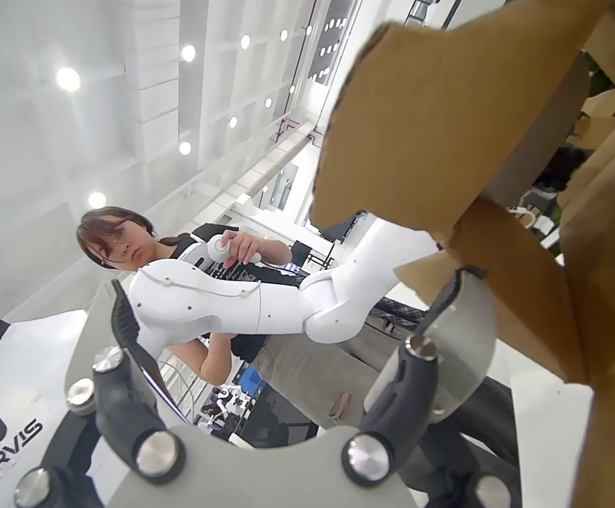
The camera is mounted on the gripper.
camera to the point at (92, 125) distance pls 120.7 in.
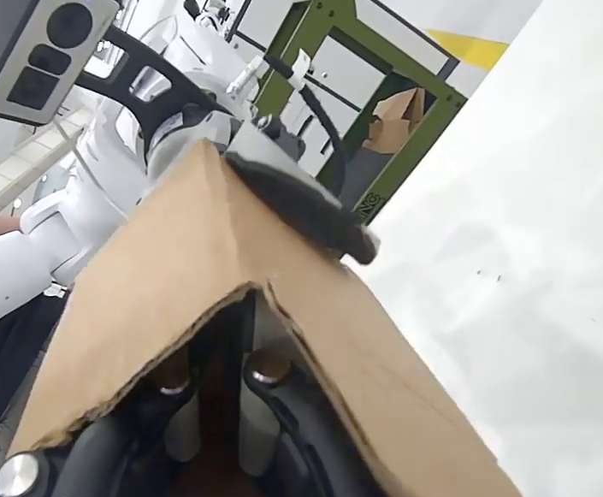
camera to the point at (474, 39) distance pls 57.1 in.
